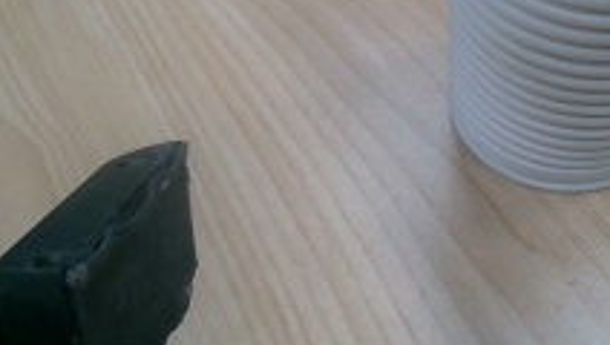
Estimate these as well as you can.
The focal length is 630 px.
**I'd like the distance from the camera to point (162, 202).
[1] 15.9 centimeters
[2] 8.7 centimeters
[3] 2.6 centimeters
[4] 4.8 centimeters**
2

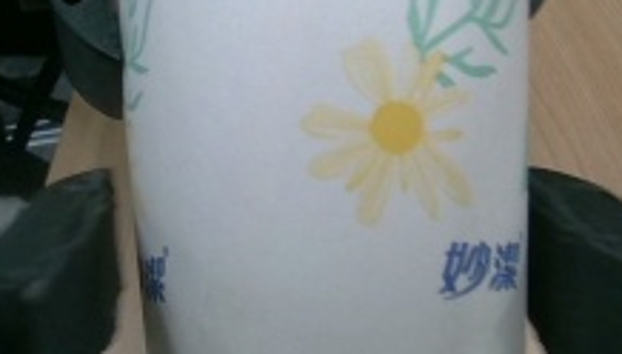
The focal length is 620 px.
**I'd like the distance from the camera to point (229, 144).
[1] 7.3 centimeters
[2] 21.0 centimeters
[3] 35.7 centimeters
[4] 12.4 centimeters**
1

